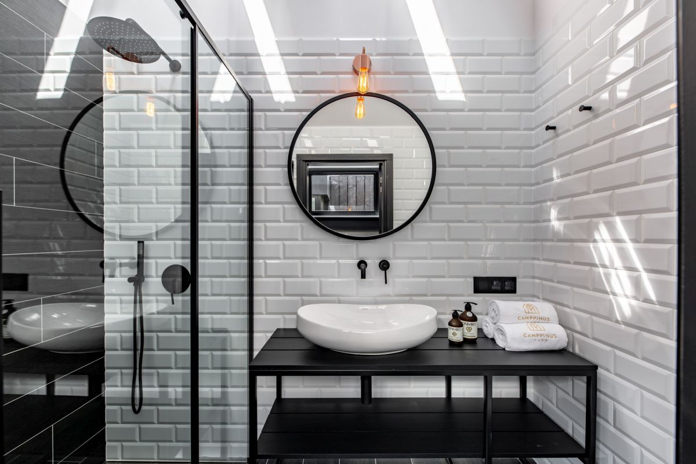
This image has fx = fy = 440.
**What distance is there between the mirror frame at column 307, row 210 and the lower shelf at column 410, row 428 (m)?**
1.068 m

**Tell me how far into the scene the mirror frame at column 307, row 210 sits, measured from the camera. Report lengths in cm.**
Depth: 210.3 cm.

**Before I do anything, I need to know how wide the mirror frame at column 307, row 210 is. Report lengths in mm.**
It's about 717 mm across.

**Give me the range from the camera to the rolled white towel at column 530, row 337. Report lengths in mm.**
1749 mm, roughly.

